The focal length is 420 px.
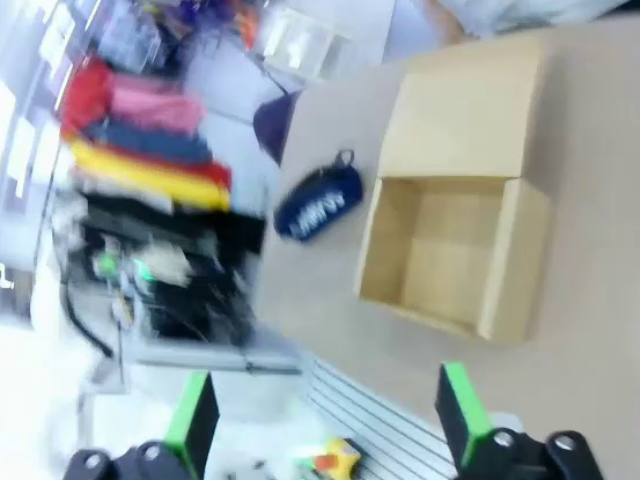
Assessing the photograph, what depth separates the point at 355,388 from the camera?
2.890 feet

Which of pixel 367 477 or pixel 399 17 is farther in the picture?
pixel 399 17

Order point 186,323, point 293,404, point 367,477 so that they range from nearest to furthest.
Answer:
point 367,477 → point 293,404 → point 186,323

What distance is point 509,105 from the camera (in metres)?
0.448

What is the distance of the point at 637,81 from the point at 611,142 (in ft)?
0.293

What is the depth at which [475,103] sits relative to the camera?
49.5cm

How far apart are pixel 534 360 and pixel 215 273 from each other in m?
1.850

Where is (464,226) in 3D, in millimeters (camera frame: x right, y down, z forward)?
(206, -21, 573)

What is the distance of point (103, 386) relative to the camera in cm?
95.9

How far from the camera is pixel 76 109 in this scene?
163.3 cm

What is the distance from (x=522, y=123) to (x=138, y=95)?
1856 millimetres

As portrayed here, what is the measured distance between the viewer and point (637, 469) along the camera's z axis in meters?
0.298

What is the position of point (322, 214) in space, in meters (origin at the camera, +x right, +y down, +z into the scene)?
(0.004, -0.050, 0.817)

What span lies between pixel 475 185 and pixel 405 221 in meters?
0.147

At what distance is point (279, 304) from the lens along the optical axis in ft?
3.119

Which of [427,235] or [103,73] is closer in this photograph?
[427,235]

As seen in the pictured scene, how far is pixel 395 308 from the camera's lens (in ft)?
1.865

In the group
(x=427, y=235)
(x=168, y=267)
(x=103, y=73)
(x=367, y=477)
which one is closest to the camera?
(x=427, y=235)

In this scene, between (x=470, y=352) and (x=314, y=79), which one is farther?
(x=314, y=79)

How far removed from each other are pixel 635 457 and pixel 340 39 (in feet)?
9.110

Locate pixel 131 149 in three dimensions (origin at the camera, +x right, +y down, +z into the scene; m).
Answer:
(-0.845, -0.411, 1.722)

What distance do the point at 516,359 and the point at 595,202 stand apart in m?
0.212

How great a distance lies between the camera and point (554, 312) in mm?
435
